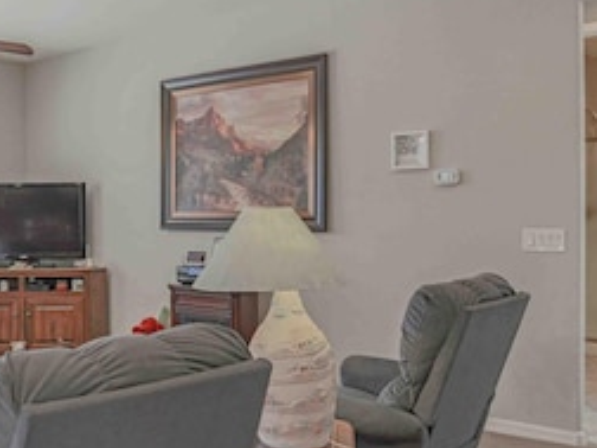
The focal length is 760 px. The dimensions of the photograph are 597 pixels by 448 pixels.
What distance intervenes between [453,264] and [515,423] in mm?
959

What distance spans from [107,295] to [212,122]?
6.12 ft

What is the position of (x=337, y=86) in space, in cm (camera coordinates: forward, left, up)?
(521, -23, 92)

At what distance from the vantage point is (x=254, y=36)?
5.56m

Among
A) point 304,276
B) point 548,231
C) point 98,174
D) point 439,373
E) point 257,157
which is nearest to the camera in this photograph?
point 304,276

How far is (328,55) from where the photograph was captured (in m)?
5.24

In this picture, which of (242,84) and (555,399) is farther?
(242,84)

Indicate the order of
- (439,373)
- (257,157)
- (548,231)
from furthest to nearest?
(257,157)
(548,231)
(439,373)

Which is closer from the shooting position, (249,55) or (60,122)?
(249,55)

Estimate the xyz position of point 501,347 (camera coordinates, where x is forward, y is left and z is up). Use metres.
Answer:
(3.32, -0.80, -0.50)

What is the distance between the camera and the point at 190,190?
5.86 metres

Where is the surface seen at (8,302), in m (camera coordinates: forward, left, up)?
(5.99, 2.40, -0.65)

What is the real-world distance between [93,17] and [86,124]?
1224 mm

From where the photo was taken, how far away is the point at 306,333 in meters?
2.45

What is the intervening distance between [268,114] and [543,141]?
183cm

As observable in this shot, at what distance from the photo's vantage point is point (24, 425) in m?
1.35

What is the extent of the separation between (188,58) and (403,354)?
3643mm

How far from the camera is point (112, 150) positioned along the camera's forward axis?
21.1ft

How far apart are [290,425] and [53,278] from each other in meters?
4.28

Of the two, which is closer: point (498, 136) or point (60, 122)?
point (498, 136)

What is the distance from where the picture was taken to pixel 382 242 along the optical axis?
16.5 ft

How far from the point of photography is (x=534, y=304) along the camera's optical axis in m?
4.58

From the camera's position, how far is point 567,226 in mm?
4474
